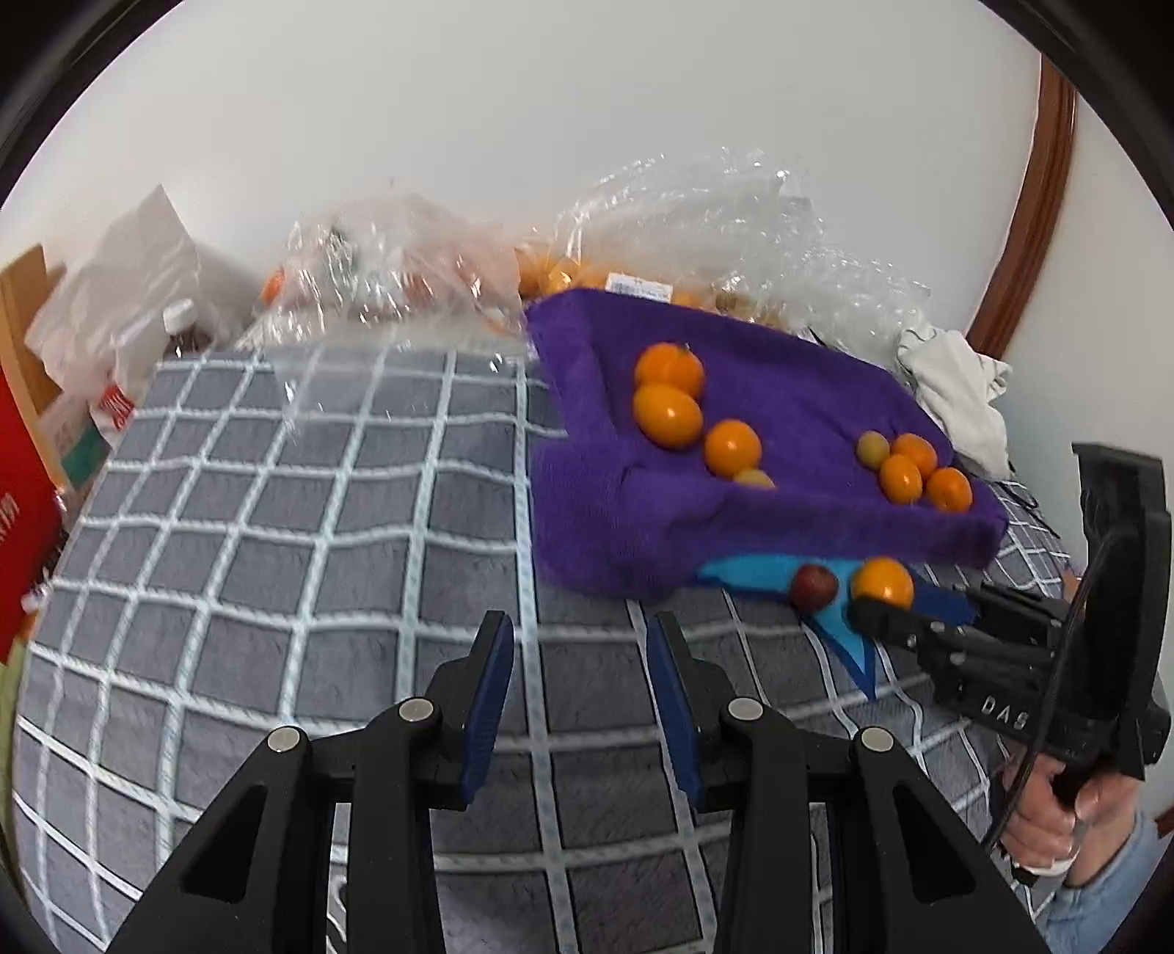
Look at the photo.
Is the small dark red fruit seen at (x=813, y=588) closest to the left or right edge of the photo?
Answer: right
Which half, bottom or top, does the grey checked bed cover seen at (x=254, y=574) occupy after the frame is given a three-quarter turn anticlockwise?
Answer: top
